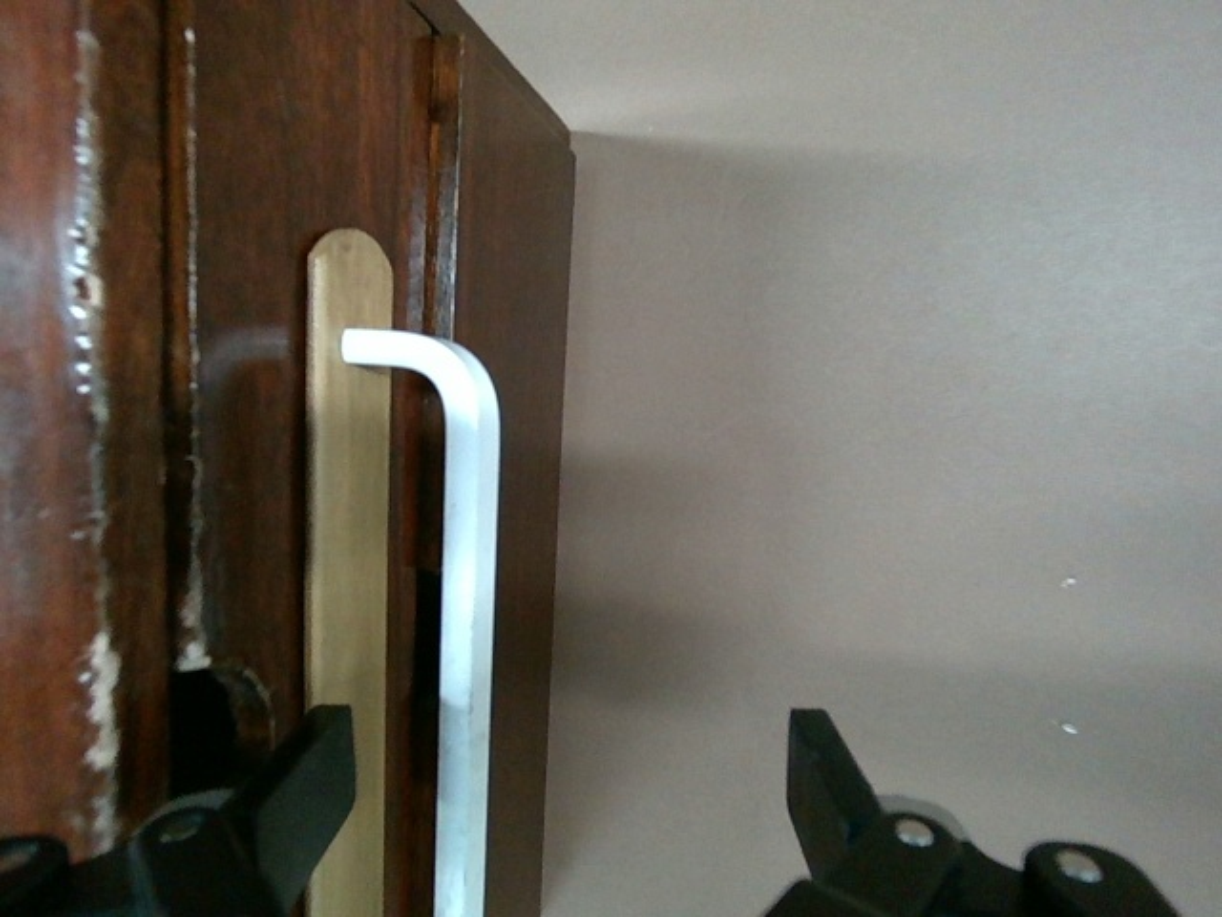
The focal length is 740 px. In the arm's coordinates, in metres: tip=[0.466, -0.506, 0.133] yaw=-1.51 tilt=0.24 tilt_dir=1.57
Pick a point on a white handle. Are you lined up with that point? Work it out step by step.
White handle: pixel (447, 363)
Spot straight below the gripper: (676, 592)
Gap right in the picture ≈ -0.020 m
Gap up in the picture ≈ 0.084 m
Picture right, in the arm's axes = (cos(yaw), sin(yaw)) = (cos(-1.51), sin(-1.51)) = (0.061, -0.998)
Picture up, in the arm's axes = (-sin(yaw), cos(yaw)) = (0.998, 0.061)
Move = gap right * picture right + gap up * picture up = -0.020 * (0.061, -0.998) + 0.084 * (0.998, 0.061) = (0.083, 0.025) m
Target = tip + move = (0.466, -0.506) + (0.083, 0.025) = (0.549, -0.481) m
Length of the move = sqrt(0.083^2 + 0.025^2) = 0.087 m
Lined up (within 0.02 m)? 0.087 >= 0.02, so no
